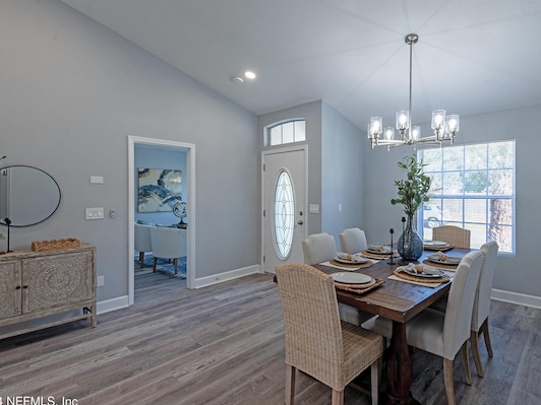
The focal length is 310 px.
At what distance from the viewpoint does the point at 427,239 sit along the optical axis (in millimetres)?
4615

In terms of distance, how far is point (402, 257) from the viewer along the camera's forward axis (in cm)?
276

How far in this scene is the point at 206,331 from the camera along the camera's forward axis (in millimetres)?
3126

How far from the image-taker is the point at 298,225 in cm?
476

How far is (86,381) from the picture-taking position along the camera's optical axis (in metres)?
2.37

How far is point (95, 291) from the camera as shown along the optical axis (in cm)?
331

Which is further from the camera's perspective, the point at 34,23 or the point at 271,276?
the point at 271,276

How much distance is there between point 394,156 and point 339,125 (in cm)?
102

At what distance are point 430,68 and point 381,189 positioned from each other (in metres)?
2.11

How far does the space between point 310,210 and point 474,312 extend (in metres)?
2.63

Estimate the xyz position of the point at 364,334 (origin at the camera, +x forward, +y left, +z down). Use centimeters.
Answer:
(192, -60, 84)

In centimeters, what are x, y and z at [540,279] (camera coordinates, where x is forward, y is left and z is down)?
(354, -331, 95)

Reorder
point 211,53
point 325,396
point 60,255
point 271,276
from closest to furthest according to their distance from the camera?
point 325,396, point 60,255, point 211,53, point 271,276

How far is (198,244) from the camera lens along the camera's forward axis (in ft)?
15.0

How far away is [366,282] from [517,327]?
2.30 metres

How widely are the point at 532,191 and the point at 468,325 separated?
2640mm

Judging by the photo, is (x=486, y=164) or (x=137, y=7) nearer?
(x=137, y=7)

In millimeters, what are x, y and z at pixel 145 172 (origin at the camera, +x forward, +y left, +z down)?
(6991, 2723, -671)

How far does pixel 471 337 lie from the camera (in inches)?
88.0

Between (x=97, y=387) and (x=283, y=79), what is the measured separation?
12.2ft

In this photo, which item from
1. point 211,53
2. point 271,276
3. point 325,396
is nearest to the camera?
point 325,396

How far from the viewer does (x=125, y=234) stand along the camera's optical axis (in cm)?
390

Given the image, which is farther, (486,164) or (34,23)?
(486,164)
